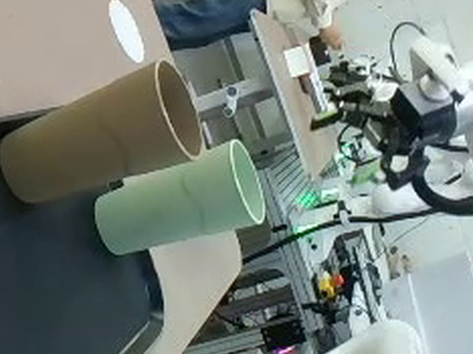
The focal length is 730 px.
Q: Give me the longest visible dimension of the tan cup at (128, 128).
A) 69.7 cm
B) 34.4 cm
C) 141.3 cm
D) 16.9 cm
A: D) 16.9 cm
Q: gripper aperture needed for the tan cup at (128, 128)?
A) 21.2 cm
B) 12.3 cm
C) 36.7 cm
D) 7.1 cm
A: D) 7.1 cm
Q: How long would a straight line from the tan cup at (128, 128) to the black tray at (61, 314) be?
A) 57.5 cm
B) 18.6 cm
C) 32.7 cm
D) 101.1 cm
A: B) 18.6 cm
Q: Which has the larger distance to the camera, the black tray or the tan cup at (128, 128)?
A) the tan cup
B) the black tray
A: B) the black tray
